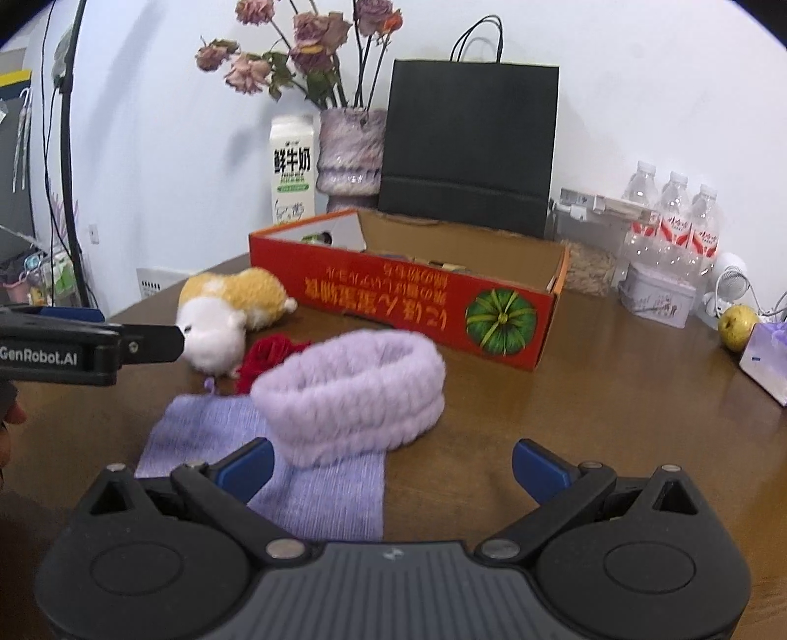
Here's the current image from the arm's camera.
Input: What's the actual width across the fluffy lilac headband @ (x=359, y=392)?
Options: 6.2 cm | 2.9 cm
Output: 6.2 cm
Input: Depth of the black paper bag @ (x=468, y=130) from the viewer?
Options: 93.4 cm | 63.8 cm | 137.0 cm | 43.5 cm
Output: 43.5 cm
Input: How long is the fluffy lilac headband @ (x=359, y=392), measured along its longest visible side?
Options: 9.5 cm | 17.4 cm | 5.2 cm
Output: 9.5 cm
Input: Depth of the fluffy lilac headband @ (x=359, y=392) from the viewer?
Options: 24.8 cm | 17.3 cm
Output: 17.3 cm
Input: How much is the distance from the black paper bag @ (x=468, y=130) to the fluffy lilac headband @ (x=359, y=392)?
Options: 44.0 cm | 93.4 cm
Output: 44.0 cm
